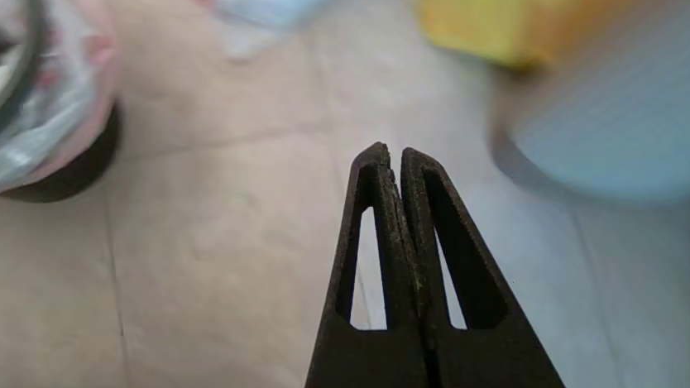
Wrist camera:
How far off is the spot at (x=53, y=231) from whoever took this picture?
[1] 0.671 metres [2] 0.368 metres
[1] 0.671 metres
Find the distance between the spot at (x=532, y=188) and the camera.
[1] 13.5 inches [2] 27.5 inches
[2] 27.5 inches
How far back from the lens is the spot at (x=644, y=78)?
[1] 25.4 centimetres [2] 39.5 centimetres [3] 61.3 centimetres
[2] 39.5 centimetres
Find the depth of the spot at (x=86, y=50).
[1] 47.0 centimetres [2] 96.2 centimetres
[1] 47.0 centimetres
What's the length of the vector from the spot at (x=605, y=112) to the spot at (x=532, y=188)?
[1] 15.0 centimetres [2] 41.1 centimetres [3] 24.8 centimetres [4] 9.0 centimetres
[3] 24.8 centimetres
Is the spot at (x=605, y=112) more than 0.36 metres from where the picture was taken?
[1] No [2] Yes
[2] Yes
